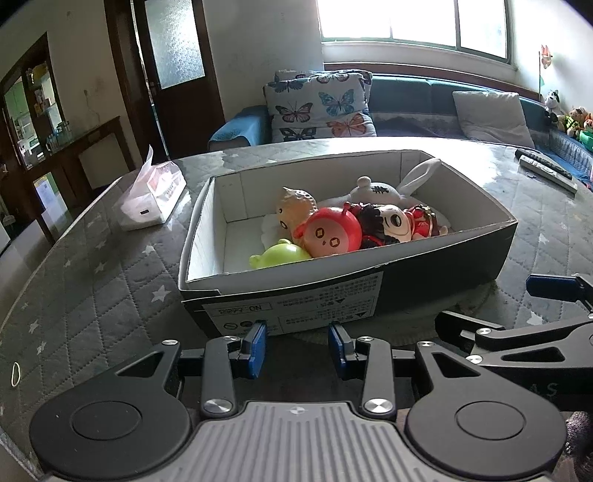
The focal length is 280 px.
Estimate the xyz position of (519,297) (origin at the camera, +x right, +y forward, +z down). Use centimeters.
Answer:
(21.9, 20.8, 3.6)

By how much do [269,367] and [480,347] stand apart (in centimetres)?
14.9

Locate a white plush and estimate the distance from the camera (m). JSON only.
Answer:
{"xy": [374, 191], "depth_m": 0.279}

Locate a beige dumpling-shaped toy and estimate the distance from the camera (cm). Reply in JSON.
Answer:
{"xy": [295, 211], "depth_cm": 26.0}

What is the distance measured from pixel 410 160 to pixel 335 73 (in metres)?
1.470

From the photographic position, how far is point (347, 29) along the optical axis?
1847 millimetres

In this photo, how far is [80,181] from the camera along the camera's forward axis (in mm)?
2077

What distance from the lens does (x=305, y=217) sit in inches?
10.26

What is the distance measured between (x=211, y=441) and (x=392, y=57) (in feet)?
8.881

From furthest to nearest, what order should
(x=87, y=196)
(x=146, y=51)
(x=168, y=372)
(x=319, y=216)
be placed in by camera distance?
(x=87, y=196) > (x=146, y=51) > (x=319, y=216) > (x=168, y=372)

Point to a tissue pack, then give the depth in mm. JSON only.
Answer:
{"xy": [152, 197], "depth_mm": 347}

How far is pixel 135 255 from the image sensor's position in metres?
0.330

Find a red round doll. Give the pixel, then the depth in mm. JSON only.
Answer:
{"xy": [332, 232], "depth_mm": 206}

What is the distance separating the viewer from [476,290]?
22.4cm

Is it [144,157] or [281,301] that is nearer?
[281,301]

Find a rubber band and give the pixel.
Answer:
(16, 373)

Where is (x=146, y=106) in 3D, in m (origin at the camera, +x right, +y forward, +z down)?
(-1.358, 1.894, -1.375)

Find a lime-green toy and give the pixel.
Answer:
(280, 256)

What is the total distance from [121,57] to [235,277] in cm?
252.3

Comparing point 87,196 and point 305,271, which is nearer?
point 305,271

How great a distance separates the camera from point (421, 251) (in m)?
0.171

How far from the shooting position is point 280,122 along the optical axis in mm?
1481

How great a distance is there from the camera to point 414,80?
1453 mm
